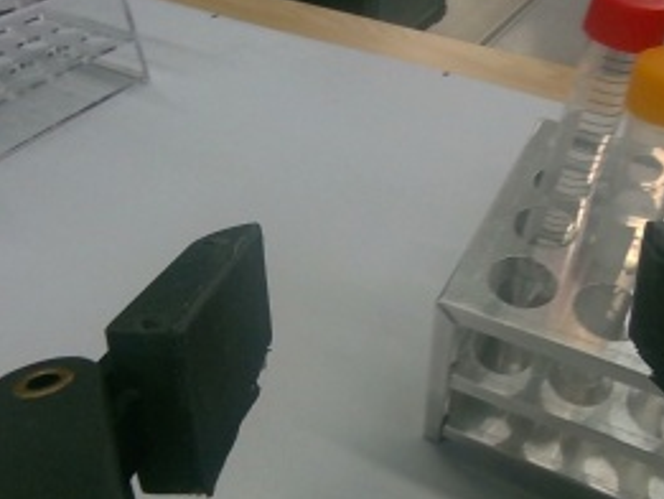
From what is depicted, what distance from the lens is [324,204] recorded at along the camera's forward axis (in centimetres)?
28.3

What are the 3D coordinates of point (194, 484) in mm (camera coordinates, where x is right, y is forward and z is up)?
(-19, 78, -33)

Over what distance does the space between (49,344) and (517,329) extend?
183mm

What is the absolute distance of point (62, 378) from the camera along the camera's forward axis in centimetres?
7.4

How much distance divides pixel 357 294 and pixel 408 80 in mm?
194

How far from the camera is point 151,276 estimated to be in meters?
0.25

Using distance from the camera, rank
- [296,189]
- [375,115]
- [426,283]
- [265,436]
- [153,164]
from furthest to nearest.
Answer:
[375,115] → [153,164] → [296,189] → [426,283] → [265,436]

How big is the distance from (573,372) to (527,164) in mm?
73

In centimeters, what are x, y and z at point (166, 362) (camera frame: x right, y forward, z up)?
(-2.1, 7.4, -1.5)

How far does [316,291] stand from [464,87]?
20.1 cm

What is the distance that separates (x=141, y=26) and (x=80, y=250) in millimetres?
249

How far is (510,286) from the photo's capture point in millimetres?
140

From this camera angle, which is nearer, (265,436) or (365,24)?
(265,436)

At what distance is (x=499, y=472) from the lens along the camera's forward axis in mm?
177

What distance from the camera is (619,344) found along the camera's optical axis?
0.12 meters

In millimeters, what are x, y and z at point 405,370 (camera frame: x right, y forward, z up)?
(29, 209, -46)

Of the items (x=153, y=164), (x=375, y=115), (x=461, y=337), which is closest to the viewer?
(x=461, y=337)

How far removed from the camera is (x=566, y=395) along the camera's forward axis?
0.14 meters

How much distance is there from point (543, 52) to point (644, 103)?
2062 mm

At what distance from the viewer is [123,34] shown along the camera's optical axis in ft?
1.18

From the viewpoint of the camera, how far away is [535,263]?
145mm

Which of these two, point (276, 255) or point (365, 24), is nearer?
point (276, 255)

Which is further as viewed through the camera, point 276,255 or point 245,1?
point 245,1
